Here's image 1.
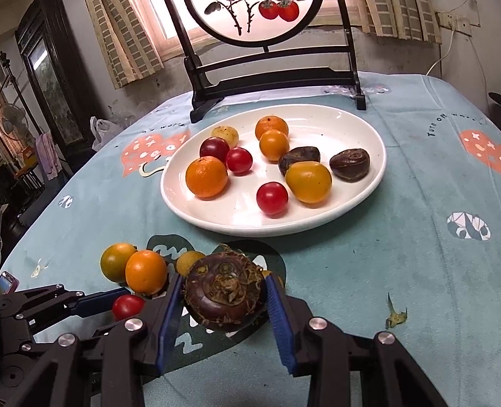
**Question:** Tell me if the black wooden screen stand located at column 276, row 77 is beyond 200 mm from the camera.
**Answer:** yes

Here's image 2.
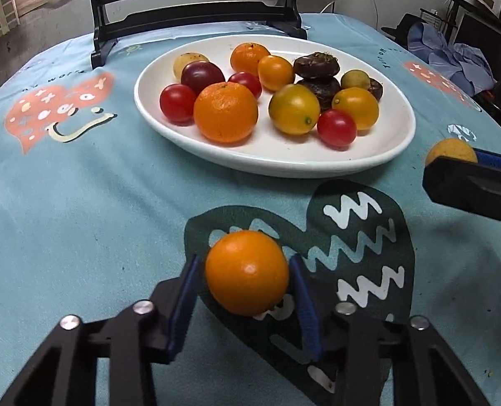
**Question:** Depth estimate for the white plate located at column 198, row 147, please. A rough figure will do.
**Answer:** 135 mm

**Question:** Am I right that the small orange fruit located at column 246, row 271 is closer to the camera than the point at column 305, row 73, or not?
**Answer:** yes

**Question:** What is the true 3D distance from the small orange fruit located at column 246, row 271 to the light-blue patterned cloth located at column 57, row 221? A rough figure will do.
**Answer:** 132 mm

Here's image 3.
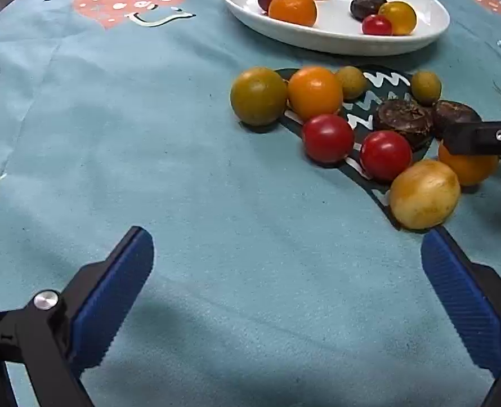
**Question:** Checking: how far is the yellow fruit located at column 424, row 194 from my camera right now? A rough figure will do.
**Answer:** 157 mm

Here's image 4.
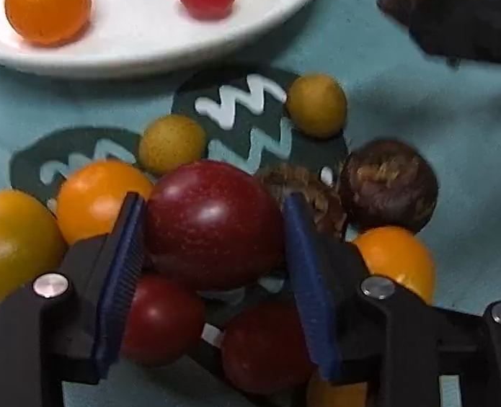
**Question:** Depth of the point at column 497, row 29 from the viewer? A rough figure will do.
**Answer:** 89 mm

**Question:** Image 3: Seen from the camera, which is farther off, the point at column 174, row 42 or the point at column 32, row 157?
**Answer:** the point at column 174, row 42

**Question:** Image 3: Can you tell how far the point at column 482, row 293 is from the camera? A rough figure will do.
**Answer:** 72 mm

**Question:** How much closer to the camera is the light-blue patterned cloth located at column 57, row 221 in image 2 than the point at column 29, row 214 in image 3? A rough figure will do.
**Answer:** 41 mm

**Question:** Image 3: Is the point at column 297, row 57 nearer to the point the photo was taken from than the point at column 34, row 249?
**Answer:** no

